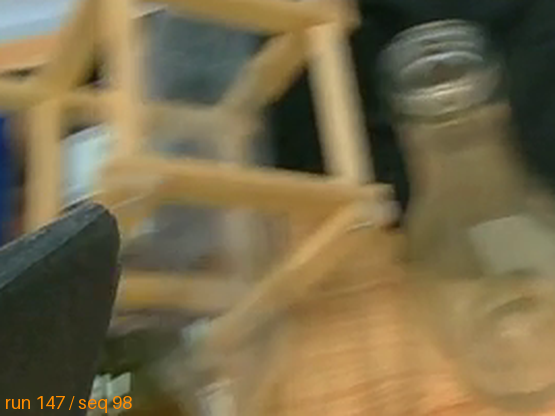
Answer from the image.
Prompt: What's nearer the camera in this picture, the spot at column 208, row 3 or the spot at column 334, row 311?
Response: The spot at column 208, row 3 is in front.

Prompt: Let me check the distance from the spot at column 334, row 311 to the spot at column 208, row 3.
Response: About 8.8 in, straight-line.

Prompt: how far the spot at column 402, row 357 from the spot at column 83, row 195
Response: I'd say 8.1 in.

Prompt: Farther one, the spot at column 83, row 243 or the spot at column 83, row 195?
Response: The spot at column 83, row 195 is further.

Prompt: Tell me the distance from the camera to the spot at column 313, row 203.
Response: It's about 15.3 in away.

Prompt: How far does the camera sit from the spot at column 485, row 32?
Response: About 20.9 in from the camera.

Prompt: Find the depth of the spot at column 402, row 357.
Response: The depth is 20.9 in.

